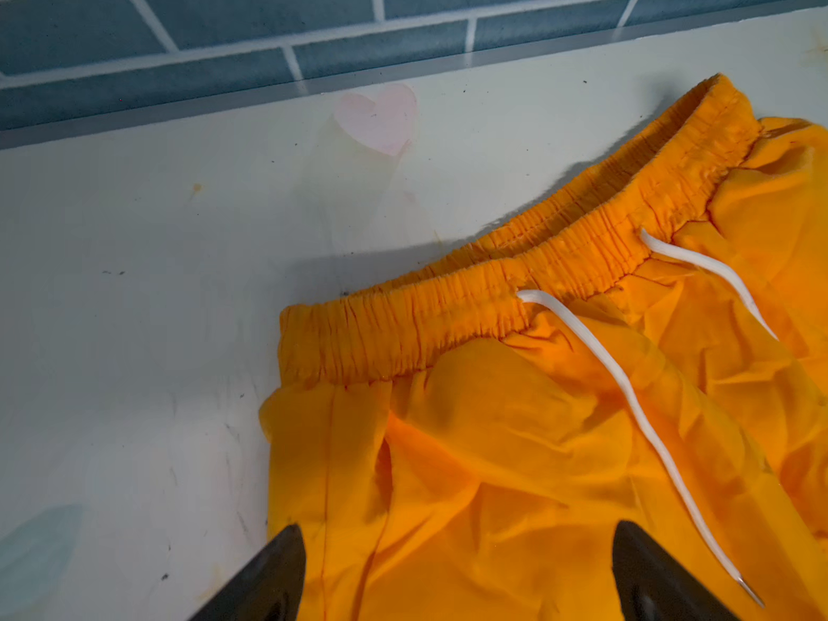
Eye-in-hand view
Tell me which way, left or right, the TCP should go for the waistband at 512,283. right
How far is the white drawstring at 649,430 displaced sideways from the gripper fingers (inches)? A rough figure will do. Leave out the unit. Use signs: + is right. 4
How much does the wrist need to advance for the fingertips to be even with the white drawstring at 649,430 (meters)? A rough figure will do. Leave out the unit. 0.07
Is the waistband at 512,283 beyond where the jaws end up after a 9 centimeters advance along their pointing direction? Yes.
